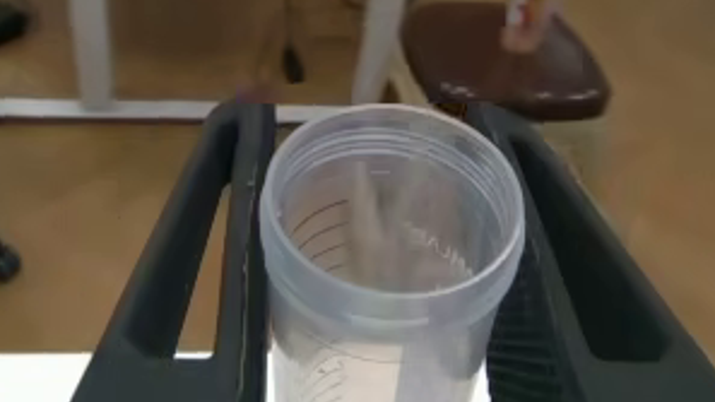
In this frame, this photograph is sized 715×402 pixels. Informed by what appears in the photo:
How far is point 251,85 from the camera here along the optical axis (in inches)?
73.55

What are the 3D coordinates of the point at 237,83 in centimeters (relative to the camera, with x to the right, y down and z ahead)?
(-29.4, -28.7, 186.9)

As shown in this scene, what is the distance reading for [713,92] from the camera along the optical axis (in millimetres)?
2108

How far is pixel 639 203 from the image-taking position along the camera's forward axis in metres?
1.720

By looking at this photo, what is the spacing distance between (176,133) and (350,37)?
2.049ft

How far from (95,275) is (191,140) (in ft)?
1.361

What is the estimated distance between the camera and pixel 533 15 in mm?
1164

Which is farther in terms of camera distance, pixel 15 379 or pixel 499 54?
pixel 499 54

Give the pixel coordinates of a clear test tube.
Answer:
(383, 297)

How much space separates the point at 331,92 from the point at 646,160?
2.464 ft

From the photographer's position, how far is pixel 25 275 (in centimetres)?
133.9

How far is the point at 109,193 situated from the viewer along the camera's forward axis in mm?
1522

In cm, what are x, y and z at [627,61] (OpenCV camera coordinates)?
(73.4, -38.4, 216.8)

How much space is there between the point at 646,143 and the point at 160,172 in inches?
44.70

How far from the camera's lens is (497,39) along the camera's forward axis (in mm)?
1223

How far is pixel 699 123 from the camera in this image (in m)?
1.989
